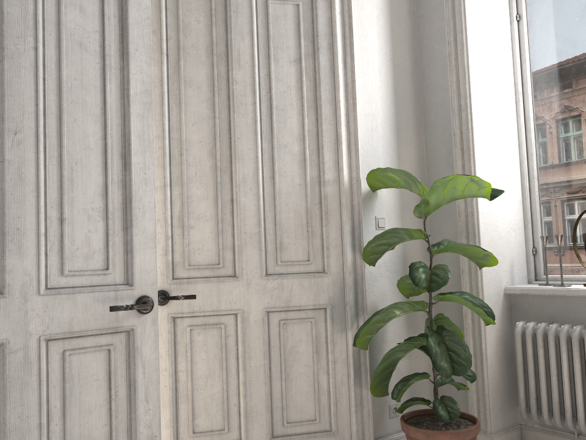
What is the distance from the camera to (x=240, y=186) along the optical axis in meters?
2.89

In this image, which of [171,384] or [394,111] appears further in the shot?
[394,111]

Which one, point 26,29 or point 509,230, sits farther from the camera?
point 509,230

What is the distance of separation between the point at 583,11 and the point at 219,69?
2134 millimetres

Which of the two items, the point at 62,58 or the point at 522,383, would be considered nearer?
the point at 62,58

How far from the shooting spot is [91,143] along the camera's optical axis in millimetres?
2262

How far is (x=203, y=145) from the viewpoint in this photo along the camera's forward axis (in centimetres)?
289

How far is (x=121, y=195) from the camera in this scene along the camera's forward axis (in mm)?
2317

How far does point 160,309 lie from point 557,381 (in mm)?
2105

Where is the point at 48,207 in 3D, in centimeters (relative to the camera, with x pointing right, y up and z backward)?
(-97, 5, -214)

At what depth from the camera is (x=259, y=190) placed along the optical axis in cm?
291

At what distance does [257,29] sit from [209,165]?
2.67ft

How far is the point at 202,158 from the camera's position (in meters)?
2.88

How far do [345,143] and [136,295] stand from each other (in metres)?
1.43

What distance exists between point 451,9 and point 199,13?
1.51m

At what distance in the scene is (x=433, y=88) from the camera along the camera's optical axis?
340 centimetres

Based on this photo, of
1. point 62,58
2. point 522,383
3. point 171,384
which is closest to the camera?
point 62,58

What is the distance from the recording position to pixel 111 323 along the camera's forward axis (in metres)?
2.23

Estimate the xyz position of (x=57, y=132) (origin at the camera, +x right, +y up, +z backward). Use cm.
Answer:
(-95, 36, -218)

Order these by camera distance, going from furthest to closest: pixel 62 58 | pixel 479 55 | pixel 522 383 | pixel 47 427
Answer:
1. pixel 479 55
2. pixel 522 383
3. pixel 62 58
4. pixel 47 427

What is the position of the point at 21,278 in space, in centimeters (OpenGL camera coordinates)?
(-103, -22, -204)

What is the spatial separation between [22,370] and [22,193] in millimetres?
671

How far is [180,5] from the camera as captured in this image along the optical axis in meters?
2.91
